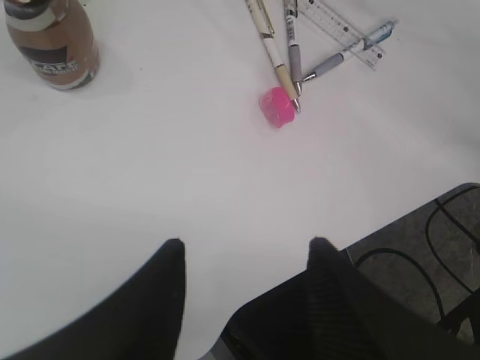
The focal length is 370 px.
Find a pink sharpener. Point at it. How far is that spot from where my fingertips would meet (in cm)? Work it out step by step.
Where the fingertips would meet: at (248, 264), depth ≈ 12.0 cm
Pink sharpener: at (277, 108), depth ≈ 36.4 cm
Ahead = object depth - fingertip depth = 36.4 - 12.0 = 24.4 cm
Right of the fingertips ≈ 3.4 cm
Down from the fingertips ≈ -9.0 cm
Straight-line distance = √(ahead² + right² + down²) = √(24.4² + 3.4² + (-9.0)²) = 26.2 cm
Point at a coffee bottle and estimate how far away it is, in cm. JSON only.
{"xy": [50, 30], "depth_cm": 25.0}
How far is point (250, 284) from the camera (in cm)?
37.4
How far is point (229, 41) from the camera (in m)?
0.393
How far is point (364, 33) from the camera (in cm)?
43.5
